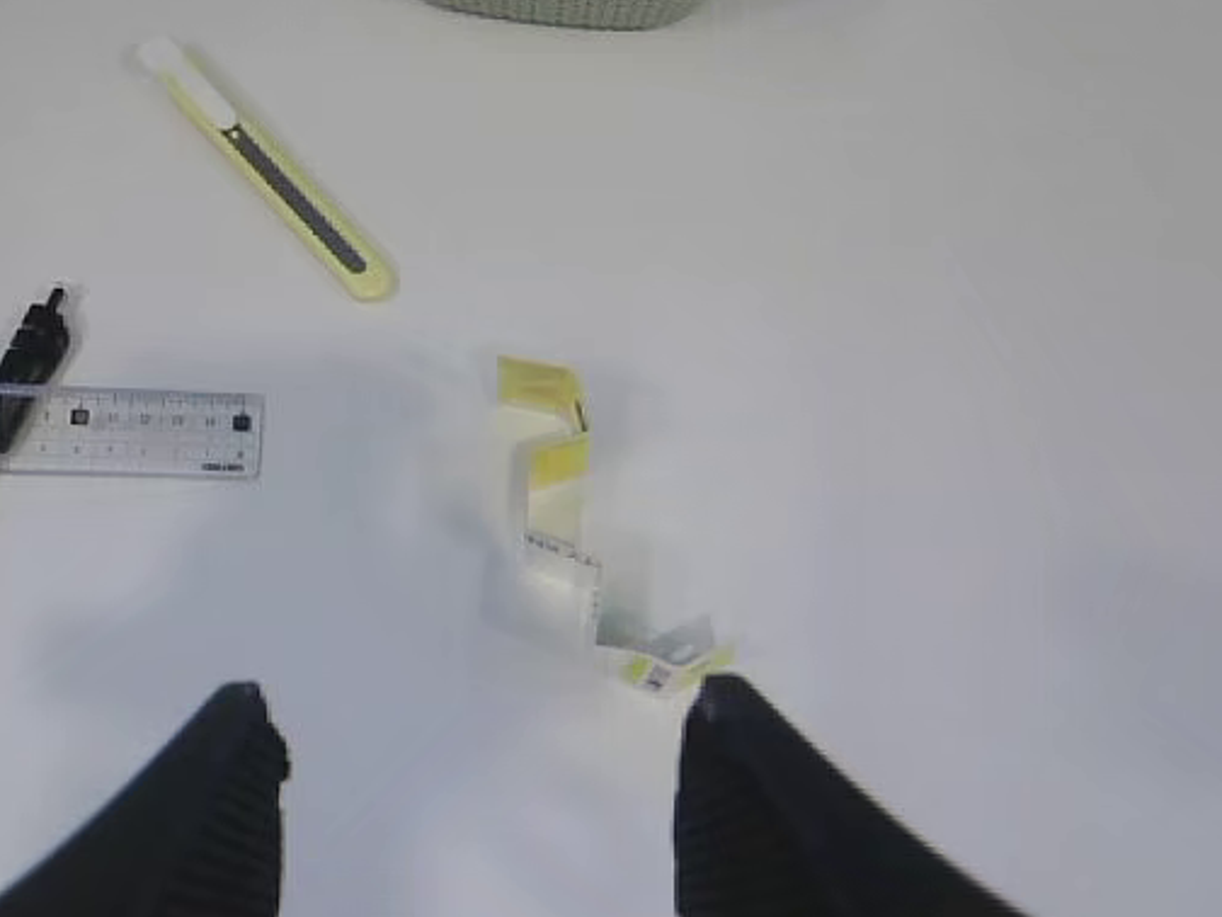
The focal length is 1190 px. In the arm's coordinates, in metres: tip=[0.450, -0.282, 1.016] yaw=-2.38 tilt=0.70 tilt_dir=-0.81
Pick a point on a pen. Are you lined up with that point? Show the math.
Pen: pixel (37, 350)
Where the gripper would land if lowered vertically: (455, 767)
Error right in the picture ≈ -0.134 m
Error up in the picture ≈ 0.132 m
Picture right, in the arm's axes = (cos(yaw), sin(yaw)) = (cos(-2.38), sin(-2.38)) = (-0.724, -0.690)
Picture up, in the arm's axes = (-sin(yaw), cos(yaw)) = (0.690, -0.724)
Move = error right × picture right + error up × picture up = -0.134 × (-0.724, -0.690) + 0.132 × (0.690, -0.724) = (0.188, -0.003) m
Target = tip + move = (0.450, -0.282) + (0.188, -0.003) = (0.638, -0.285) m
Length of the move = √(0.188² + (-0.003)²) = 0.188 m
Lined up (within 0.02 m)? 0.188 ≥ 0.02, so no
